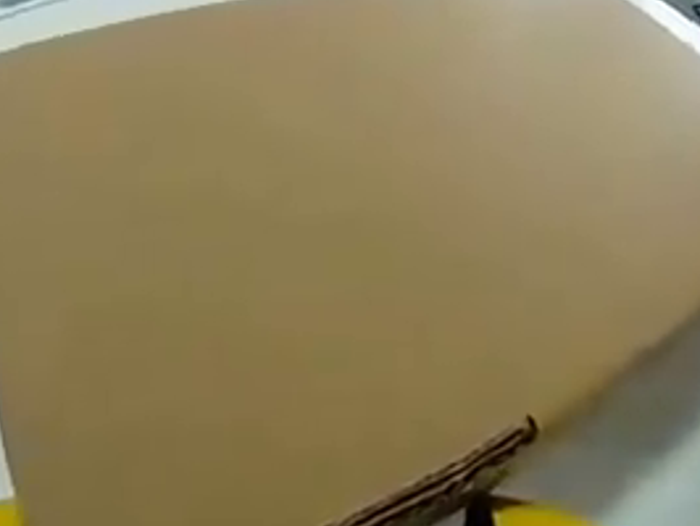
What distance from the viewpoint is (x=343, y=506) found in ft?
0.270

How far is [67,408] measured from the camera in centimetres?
8.2

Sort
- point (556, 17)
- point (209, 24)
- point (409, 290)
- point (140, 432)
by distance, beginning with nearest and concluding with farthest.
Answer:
point (140, 432)
point (409, 290)
point (209, 24)
point (556, 17)

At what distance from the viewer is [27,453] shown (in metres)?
0.076

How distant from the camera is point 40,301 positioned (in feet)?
0.298

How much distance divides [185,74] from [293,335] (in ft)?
0.251

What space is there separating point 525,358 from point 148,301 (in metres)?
0.072

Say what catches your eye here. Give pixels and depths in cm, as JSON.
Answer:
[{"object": "shoe box", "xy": [361, 240], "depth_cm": 11.2}]

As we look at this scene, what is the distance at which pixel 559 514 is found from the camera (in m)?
0.098

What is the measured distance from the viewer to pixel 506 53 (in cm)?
16.7

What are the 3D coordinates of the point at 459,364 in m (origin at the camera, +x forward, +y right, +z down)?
(0.101, 0.020, 0.018)

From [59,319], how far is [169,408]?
0.088ft

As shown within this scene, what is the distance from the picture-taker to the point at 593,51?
18.5 cm

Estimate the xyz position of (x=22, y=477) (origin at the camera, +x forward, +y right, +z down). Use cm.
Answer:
(7.4, -5.1, 3.5)

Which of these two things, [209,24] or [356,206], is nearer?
[356,206]

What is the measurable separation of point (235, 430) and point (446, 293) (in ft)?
0.159

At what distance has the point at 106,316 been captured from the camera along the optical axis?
0.302 ft

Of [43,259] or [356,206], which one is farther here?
[356,206]
